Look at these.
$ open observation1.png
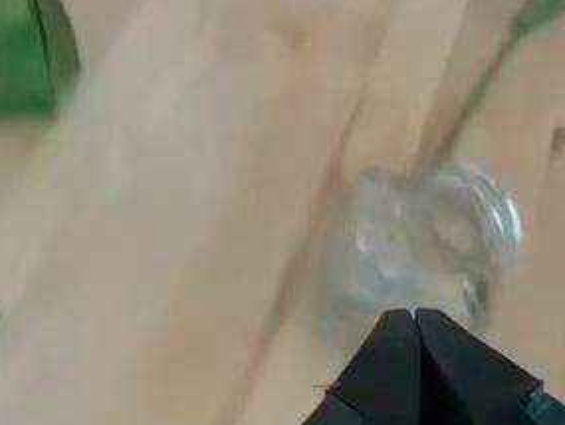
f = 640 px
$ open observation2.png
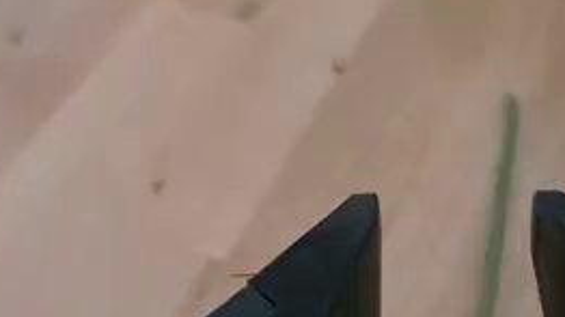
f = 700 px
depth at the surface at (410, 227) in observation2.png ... 25 centimeters
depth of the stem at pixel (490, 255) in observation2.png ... 24 centimeters
